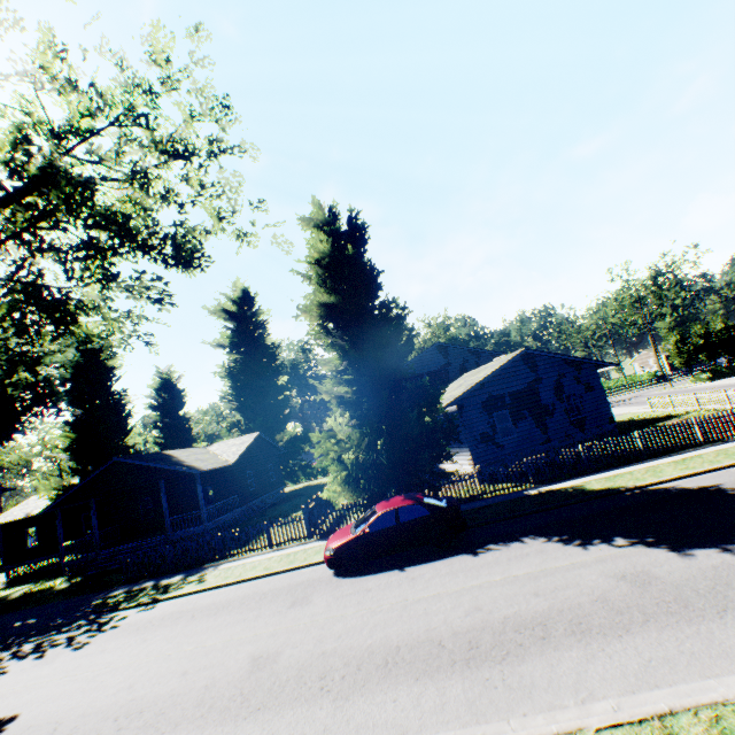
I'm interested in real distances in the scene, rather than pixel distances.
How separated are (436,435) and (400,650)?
9.42 metres

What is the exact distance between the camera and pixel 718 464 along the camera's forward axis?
507 inches

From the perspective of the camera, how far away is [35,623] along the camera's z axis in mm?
15156

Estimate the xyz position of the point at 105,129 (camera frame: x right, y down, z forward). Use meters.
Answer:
(-6.25, -5.68, 8.76)

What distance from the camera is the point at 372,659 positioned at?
7.04 m

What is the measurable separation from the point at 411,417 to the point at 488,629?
8673 millimetres

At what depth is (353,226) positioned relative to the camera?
18.7 metres

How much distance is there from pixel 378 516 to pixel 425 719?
6.96 metres

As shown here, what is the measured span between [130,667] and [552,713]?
9893 mm

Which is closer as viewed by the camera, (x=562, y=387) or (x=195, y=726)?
(x=195, y=726)

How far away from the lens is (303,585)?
11.8 meters

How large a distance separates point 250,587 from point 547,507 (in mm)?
10845

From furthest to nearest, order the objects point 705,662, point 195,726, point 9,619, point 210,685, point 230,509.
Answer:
point 230,509 > point 9,619 > point 210,685 > point 195,726 > point 705,662

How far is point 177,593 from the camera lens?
46.1 ft

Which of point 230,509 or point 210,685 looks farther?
point 230,509

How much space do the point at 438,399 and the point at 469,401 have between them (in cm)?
508

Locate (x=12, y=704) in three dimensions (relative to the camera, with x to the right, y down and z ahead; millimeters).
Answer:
(-8599, 8154, 8891)

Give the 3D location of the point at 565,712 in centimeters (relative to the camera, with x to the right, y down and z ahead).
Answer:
(263, 458, 488)

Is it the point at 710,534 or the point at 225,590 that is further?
the point at 225,590

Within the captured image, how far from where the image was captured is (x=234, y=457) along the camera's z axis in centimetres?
2877

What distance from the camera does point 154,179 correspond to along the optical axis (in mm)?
10031

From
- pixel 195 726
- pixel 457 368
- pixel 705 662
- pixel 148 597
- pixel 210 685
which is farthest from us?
pixel 457 368

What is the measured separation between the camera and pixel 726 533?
27.3ft
